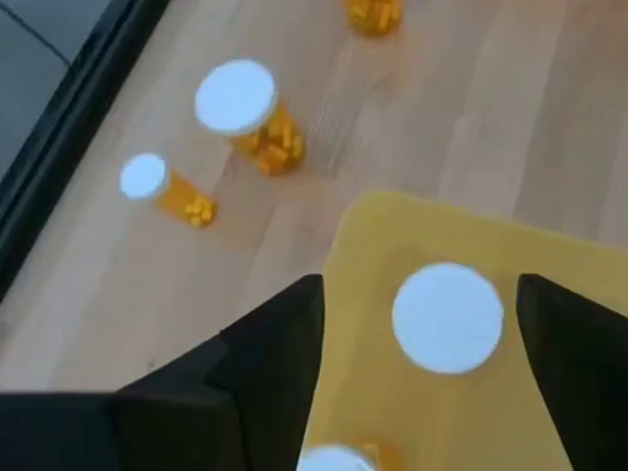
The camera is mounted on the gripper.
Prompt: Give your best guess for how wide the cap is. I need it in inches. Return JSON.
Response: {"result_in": 1.7}

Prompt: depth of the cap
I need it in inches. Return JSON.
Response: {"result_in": 7.4}

